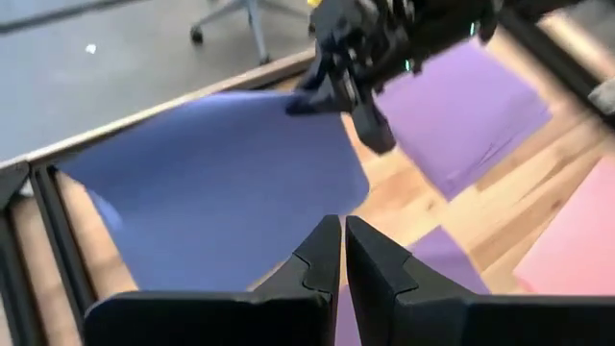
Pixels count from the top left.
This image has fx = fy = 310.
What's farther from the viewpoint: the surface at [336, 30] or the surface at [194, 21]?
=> The surface at [194, 21]
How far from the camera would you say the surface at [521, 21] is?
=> 64.6 centimetres
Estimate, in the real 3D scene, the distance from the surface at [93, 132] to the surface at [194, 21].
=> 148.3 centimetres
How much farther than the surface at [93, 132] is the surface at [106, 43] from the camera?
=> 111.7 centimetres
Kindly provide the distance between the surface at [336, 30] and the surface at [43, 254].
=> 41.5 centimetres
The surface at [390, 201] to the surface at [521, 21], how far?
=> 52.3 centimetres
